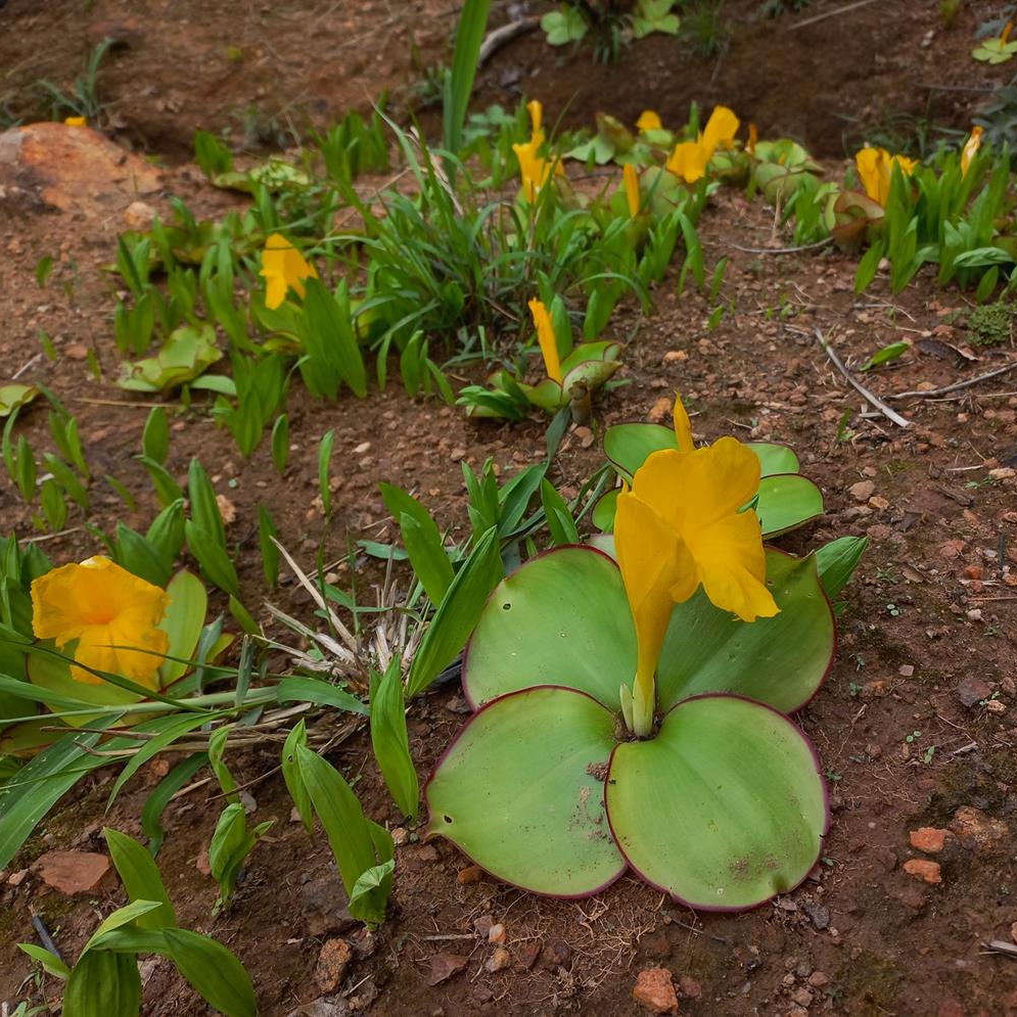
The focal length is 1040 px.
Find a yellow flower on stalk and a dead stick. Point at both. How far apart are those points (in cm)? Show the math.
Yellow flower on stalk: at (688, 548), depth ≈ 34.3 cm
Dead stick: at (998, 372), depth ≈ 61.6 cm
Gap across the image ≈ 22.0 cm
Depth gap = 61.6 − 34.3 = 27.3 cm
Total distance = √(gap across the image² + depth gap²) = √(22.0² + 27.3²) = 35.1 cm
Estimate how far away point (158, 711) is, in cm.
47.4
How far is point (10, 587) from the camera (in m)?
0.506
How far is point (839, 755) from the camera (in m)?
0.423
